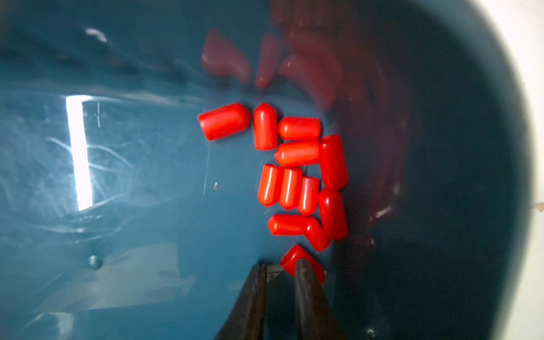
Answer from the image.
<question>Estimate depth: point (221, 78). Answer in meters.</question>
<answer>0.077</answer>
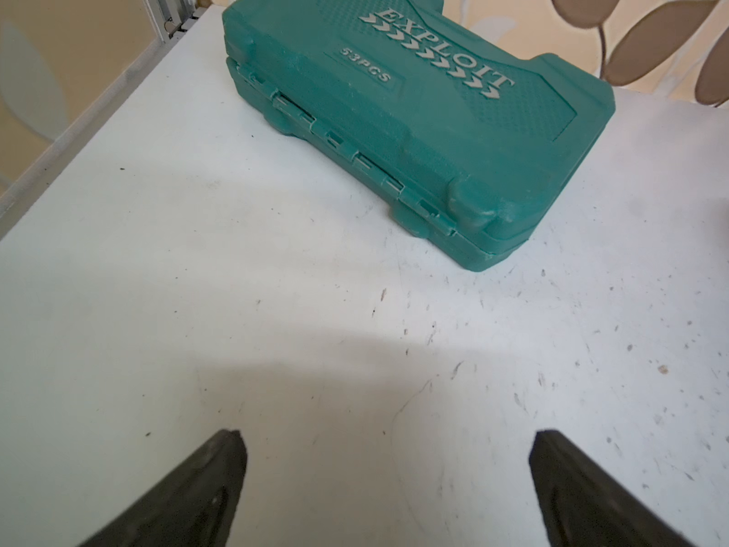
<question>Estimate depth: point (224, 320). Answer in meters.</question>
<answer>0.160</answer>
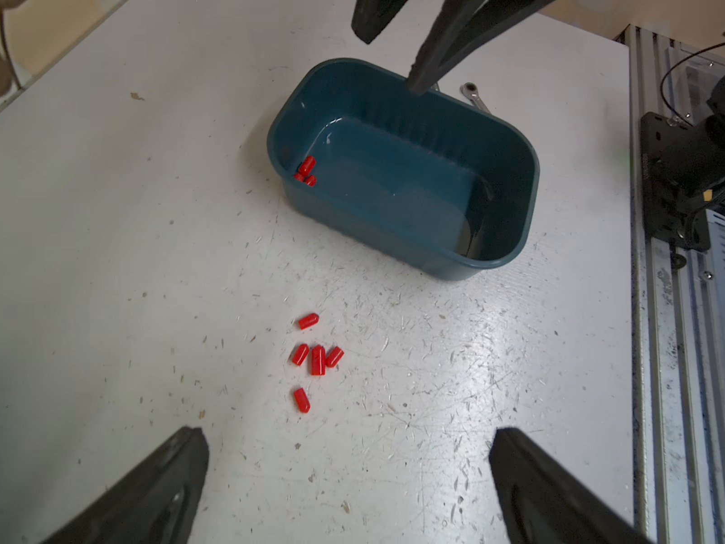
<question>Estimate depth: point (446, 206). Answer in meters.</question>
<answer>0.342</answer>
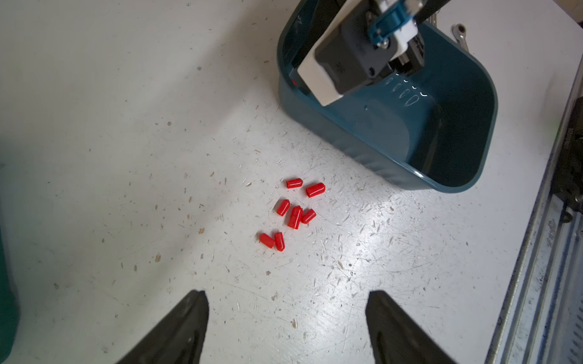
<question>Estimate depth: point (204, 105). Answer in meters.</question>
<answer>0.237</answer>
